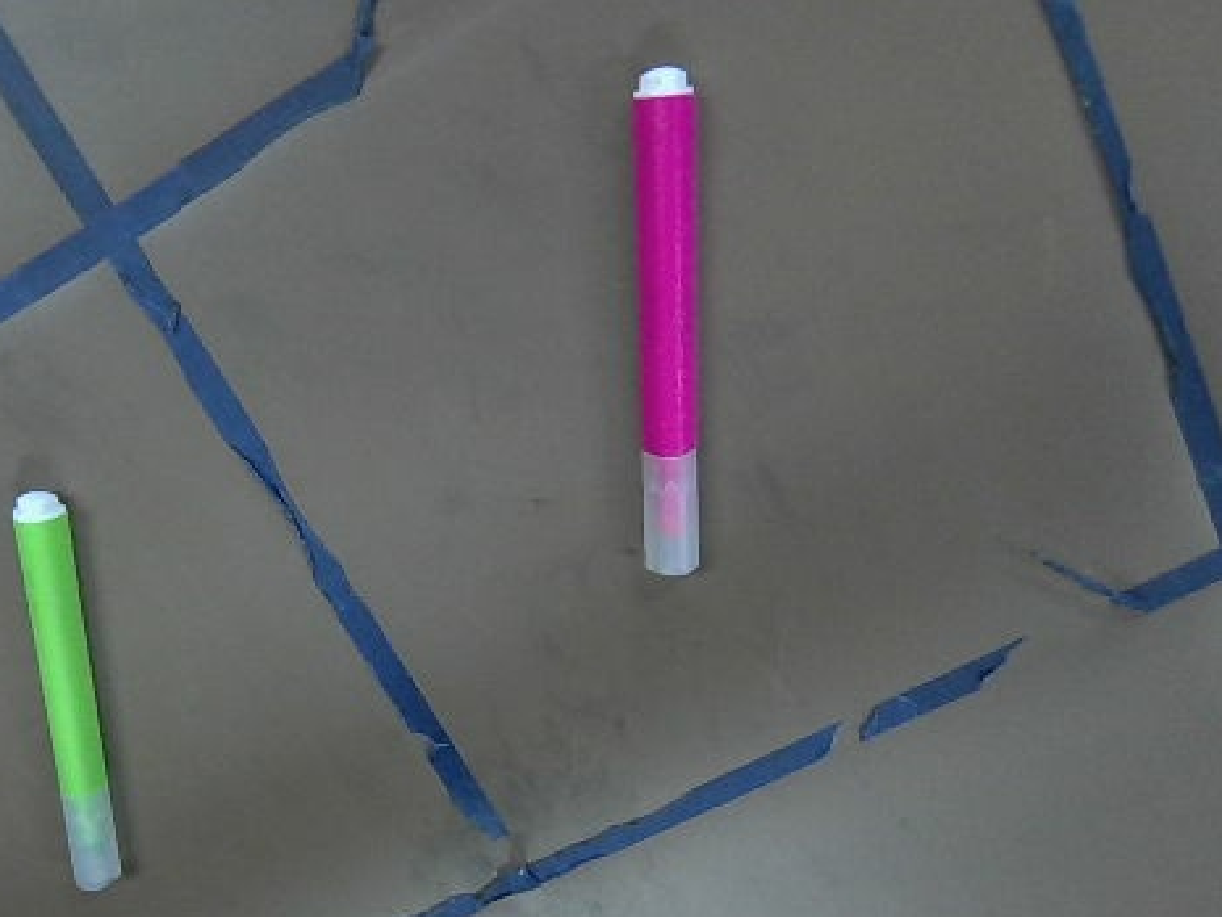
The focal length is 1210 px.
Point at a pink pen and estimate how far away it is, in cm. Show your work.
Pixel: (663, 103)
Edges: (663, 66), (675, 573)
Size in pixels = √((675 - 663)² + (573 - 66)²) = 507 px
Real size ≈ 13.4 cm
Depth = focal length · real size / size in pixels = 1210 · 13.4 / 507 = 32.0 cm
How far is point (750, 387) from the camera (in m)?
0.341
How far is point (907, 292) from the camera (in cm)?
32.9
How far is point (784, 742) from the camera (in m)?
0.382
